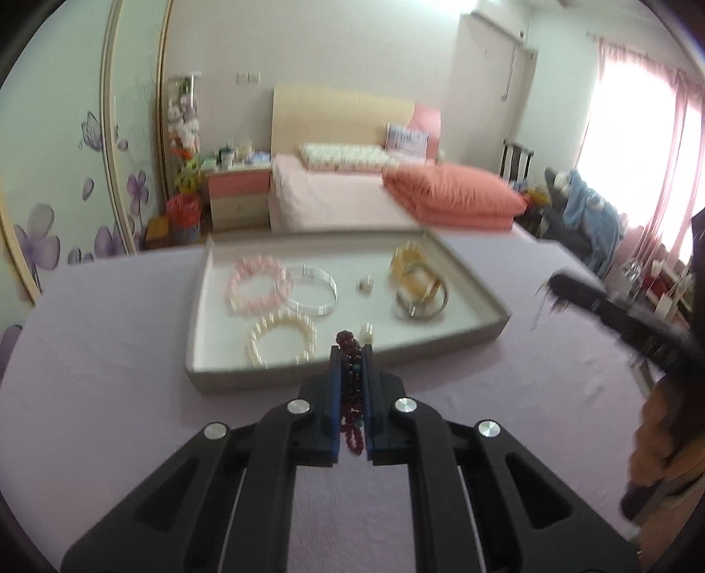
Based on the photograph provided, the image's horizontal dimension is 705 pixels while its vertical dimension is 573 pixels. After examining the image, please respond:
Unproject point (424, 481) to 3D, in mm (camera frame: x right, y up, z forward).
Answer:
(15, -41, 45)

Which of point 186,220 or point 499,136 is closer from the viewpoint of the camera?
point 186,220

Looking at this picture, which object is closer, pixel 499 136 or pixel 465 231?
pixel 465 231

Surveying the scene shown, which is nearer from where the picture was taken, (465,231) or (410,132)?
(465,231)

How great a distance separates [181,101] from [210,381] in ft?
6.425

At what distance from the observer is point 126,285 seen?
266mm

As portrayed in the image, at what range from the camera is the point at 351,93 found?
5.619 ft

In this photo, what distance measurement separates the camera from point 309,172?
1602 mm

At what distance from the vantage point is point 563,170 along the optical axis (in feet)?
6.194

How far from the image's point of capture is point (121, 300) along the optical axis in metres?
0.246

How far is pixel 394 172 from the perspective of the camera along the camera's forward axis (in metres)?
1.452

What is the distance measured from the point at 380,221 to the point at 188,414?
113.4cm

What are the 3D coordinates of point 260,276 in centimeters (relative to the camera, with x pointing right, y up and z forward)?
(-11.0, 1.4, 31.3)

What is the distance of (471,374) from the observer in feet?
0.803

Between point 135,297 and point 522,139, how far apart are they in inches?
135.02

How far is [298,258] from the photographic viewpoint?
35.1 centimetres

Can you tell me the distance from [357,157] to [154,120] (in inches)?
60.26

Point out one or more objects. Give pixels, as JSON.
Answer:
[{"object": "silver bangle", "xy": [313, 291]}, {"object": "pink bead bracelet", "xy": [258, 287]}, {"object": "dark red bead necklace", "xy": [350, 397]}, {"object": "white pearl bracelet", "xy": [282, 340]}]
